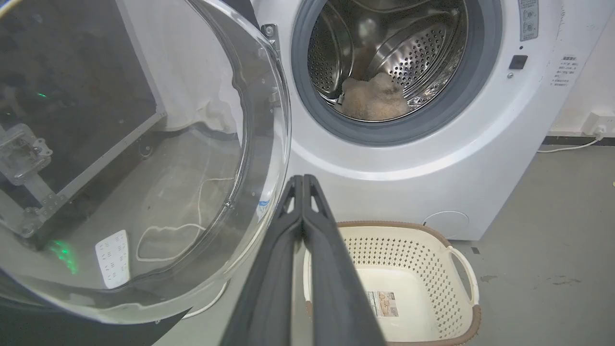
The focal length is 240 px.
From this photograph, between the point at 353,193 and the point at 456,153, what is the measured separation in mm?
232

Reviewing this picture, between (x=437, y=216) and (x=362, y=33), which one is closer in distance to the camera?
(x=437, y=216)

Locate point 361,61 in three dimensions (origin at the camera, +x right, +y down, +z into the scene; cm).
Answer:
(17.2, -34.2, 75.1)

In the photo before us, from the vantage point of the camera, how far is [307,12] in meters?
0.37

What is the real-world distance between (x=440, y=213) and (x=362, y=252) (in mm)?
213

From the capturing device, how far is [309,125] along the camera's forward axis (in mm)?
489

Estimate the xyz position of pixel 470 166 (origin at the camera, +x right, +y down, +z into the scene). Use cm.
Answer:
(33.8, -0.2, 48.0)

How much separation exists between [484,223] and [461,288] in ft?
0.76

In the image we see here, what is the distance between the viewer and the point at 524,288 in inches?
21.36

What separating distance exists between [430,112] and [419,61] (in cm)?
32.0

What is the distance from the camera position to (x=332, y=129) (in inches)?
19.32

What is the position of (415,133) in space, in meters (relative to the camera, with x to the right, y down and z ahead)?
(0.217, -0.068, 0.470)

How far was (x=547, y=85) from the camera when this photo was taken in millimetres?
366

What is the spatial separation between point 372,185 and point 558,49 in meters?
0.39

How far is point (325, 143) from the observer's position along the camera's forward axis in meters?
0.51

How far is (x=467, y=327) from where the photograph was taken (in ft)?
1.20

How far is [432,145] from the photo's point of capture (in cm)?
48.1

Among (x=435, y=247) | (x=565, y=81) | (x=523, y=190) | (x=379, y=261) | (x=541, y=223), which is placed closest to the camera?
(x=565, y=81)

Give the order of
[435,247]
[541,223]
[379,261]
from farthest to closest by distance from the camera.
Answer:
[541,223] > [379,261] > [435,247]

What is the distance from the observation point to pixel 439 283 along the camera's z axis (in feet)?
1.65

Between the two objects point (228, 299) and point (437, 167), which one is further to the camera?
point (228, 299)

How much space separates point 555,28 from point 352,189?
0.44 m
